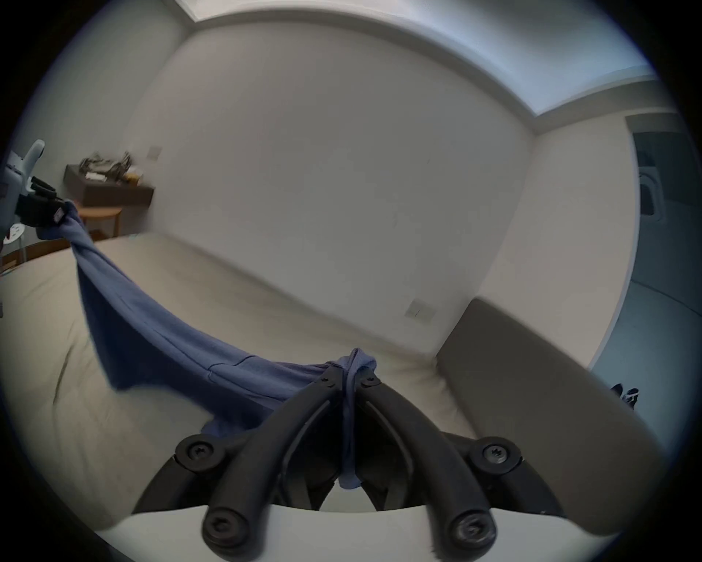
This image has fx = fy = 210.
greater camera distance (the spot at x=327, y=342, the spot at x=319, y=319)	the spot at x=319, y=319
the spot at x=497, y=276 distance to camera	40 inches
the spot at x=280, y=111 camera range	34 inches
